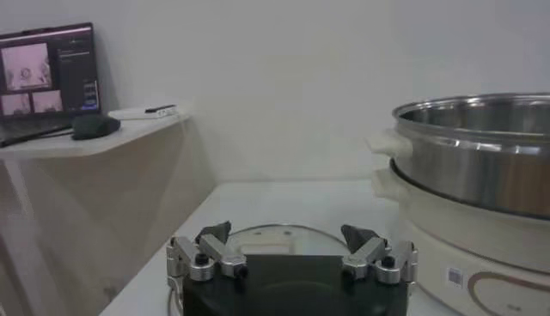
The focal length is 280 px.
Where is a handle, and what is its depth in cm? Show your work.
Location: (387, 142)
Endpoints: (367, 143), (411, 143)
Size in pixels = 411 − 367 = 44 px
Physical size ≈ 5.0 cm
Depth = focal length × physical size ÷ size in pixels = 280 × 5.0 ÷ 44 = 31.8 cm
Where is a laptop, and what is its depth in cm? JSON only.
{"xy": [48, 70], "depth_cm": 77.8}
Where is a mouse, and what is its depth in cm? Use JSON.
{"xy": [92, 125], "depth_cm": 51.3}
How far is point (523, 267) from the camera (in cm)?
26.1
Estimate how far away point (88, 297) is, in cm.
107.3
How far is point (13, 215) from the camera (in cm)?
95.1
